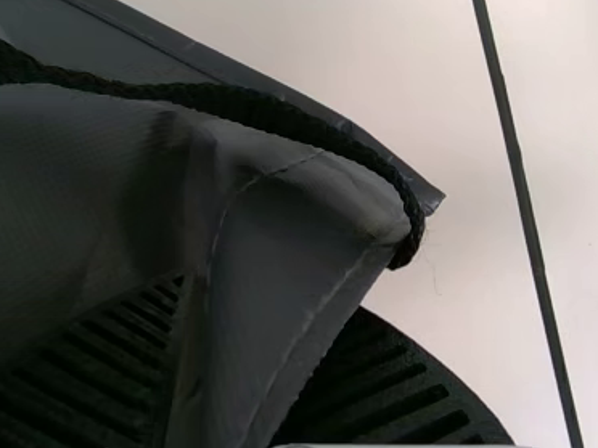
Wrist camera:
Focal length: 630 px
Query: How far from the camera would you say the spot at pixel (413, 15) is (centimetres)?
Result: I'd say 51.6 cm.
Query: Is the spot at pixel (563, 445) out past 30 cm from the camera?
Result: Yes.
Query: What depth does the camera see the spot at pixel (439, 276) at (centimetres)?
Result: About 48.0 cm from the camera.
